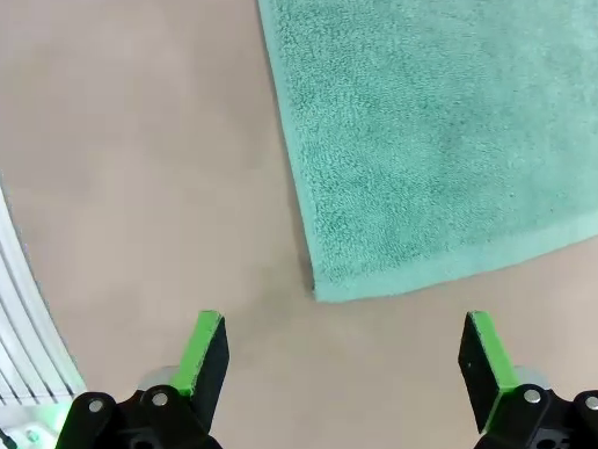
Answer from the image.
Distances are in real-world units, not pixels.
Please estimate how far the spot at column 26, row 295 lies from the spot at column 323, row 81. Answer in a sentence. The direct distance between the spot at column 26, row 295 and the spot at column 323, row 81 works out to 0.360 m.
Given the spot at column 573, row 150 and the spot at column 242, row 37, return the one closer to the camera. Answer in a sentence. Between the spot at column 573, row 150 and the spot at column 242, row 37, the lens is nearest to the spot at column 242, row 37.
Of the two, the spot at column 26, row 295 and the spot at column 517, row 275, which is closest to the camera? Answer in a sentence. Between the spot at column 26, row 295 and the spot at column 517, row 275, the one that comes first in depth is the spot at column 517, row 275.
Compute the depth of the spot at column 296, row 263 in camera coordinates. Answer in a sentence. Seen from the camera, the spot at column 296, row 263 lies at a depth of 0.213 m.
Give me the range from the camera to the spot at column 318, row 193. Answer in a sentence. The distance between the camera and the spot at column 318, row 193 comes out to 0.202 m.
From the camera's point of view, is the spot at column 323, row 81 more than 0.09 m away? yep
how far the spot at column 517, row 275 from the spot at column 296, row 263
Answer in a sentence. The estimated distance from the spot at column 296, row 263 to the spot at column 517, row 275 is 0.134 m.
